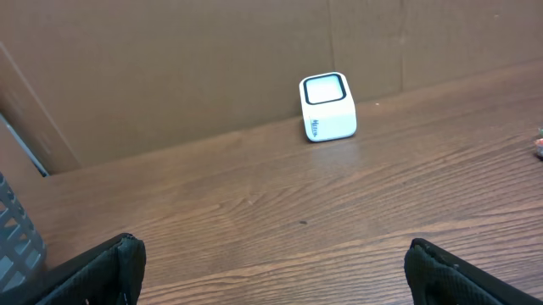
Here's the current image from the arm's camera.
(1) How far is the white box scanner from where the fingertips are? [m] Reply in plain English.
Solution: I'd put it at 0.405 m.
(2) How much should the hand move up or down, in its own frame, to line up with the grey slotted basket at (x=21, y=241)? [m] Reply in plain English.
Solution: Go 0.148 m down.
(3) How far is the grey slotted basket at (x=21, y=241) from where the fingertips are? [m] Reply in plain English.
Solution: I'd put it at 0.351 m.
